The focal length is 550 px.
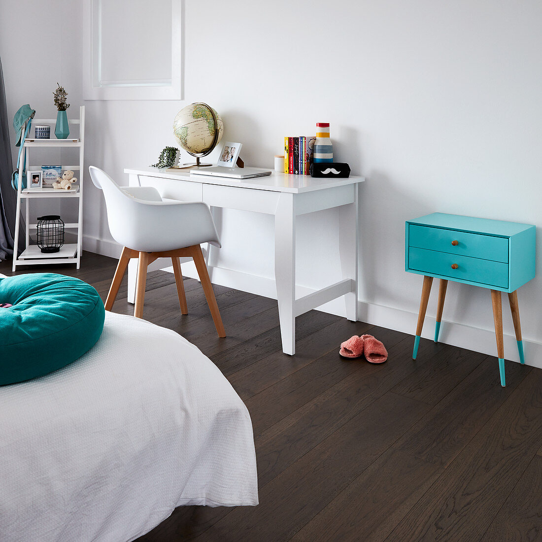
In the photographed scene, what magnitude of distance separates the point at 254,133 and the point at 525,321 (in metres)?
1.61

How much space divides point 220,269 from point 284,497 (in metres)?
1.90

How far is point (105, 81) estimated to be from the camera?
365cm

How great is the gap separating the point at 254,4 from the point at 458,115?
1.23 metres

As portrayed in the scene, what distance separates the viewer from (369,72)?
2436mm

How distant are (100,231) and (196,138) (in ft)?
4.77

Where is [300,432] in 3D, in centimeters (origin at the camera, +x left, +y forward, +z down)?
(-9, 173, 51)

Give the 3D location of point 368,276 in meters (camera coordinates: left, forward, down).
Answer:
(-0.47, 2.65, 0.03)

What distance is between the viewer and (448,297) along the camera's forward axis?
241 centimetres

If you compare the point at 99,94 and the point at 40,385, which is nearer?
the point at 40,385

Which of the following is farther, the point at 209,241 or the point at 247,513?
the point at 209,241

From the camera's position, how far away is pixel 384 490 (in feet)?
4.78

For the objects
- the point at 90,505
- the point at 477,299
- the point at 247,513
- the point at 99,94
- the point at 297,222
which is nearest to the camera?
the point at 90,505

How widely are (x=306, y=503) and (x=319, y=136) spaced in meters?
1.65

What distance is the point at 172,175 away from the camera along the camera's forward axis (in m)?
2.66

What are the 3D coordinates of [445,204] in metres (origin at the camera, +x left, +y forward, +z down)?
(-0.74, 2.34, -0.29)

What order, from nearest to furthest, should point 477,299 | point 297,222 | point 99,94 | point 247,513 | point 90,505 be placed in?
point 90,505
point 247,513
point 477,299
point 297,222
point 99,94

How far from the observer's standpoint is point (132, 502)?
1035 millimetres

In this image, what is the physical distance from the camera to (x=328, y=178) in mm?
2482

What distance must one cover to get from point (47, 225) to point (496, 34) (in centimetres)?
290

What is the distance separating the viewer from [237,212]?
10.1ft

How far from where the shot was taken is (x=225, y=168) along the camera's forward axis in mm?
2689

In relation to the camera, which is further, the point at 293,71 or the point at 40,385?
the point at 293,71
